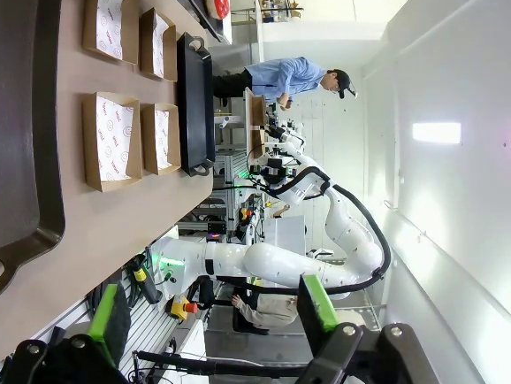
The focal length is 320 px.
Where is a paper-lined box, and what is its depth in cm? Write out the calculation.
Position in the image: (110, 114)
Edge pixels: (110, 93), (114, 190)
Size in the image = sqrt((114 - 110)^2 + (190 - 93)^2) = 97 px
Actual size ≈ 16.0 cm
Distance = focal length * actual size / size in the image = 320 * 16.0 / 97 = 52.8 cm
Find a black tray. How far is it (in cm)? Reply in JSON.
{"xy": [4, 216], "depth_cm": 28.6}
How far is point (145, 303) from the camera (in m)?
0.92
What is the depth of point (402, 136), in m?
3.52
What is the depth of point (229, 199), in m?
2.60
